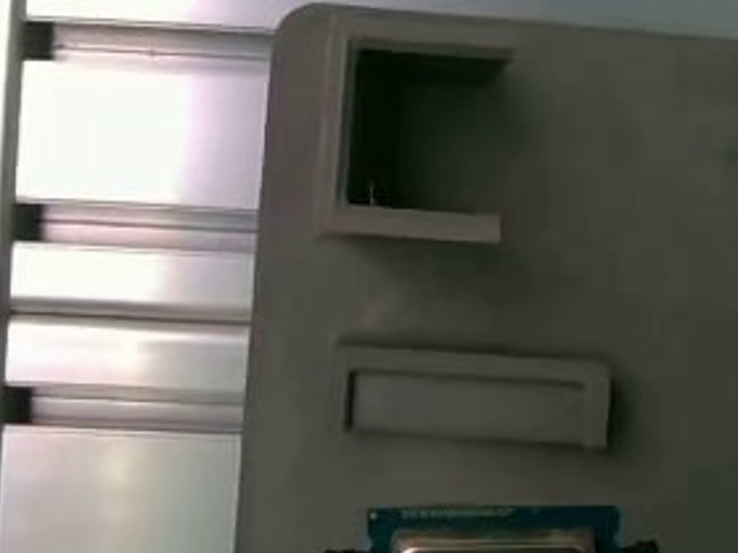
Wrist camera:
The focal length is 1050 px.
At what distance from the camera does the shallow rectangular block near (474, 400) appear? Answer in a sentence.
From the lens, the shallow rectangular block near (474, 400) is about 0.218 metres away.

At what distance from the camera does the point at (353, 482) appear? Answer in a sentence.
From the lens, the point at (353, 482) is about 0.228 metres away.

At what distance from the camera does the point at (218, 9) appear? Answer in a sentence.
From the lens, the point at (218, 9) is about 0.228 metres away.

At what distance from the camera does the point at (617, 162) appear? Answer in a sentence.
From the lens, the point at (617, 162) is about 0.223 metres away.

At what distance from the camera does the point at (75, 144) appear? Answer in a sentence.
From the lens, the point at (75, 144) is about 0.231 metres away.

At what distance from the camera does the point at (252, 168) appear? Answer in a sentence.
From the lens, the point at (252, 168) is about 0.230 metres away.

